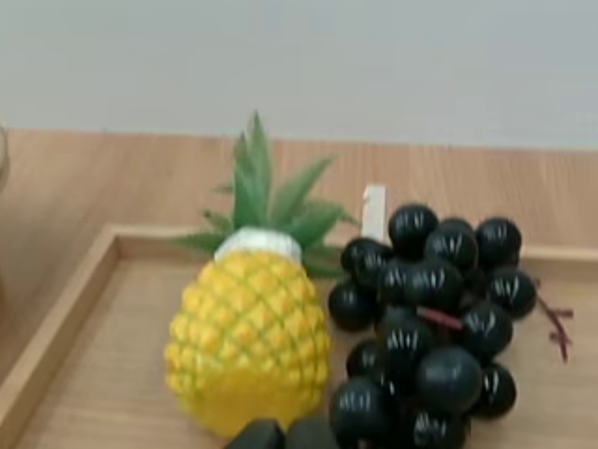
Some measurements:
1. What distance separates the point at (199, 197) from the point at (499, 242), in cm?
20.3 cm
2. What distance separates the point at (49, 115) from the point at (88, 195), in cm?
10.2 cm
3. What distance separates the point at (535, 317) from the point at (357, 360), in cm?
9.6 cm
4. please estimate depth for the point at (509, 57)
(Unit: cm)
44.6 cm
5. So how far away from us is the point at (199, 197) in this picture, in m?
0.434 m
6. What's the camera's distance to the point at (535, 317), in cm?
31.8 cm
